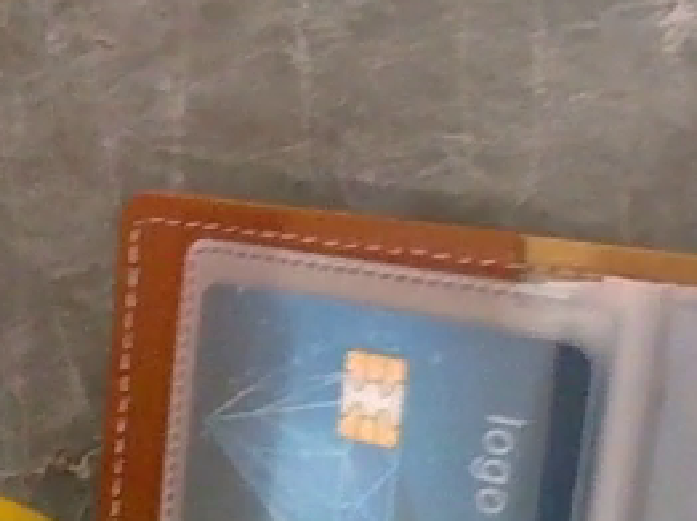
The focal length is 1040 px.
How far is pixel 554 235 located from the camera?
12.2 centimetres

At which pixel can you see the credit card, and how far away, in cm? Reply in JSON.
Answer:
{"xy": [381, 471], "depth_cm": 12.7}

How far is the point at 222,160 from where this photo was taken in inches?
5.86

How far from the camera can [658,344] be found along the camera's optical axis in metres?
0.11

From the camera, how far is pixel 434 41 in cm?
13.2

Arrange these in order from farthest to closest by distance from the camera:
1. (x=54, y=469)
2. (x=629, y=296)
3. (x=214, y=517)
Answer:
1. (x=54, y=469)
2. (x=214, y=517)
3. (x=629, y=296)

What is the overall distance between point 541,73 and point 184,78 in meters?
0.05

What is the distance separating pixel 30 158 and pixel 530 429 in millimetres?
94

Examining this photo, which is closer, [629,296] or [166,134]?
[629,296]

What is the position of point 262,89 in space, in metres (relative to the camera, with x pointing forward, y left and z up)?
(0.145, 0.012, 0.023)

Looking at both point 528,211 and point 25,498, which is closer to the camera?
point 528,211

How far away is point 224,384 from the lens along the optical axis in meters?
0.14

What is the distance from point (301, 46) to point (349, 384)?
1.81 inches

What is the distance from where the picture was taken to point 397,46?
0.13m

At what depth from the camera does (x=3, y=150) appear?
0.17 metres

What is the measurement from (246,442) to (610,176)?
0.06m

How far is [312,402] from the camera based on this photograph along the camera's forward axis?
134mm

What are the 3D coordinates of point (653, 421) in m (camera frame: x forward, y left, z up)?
(0.111, -0.033, -0.018)
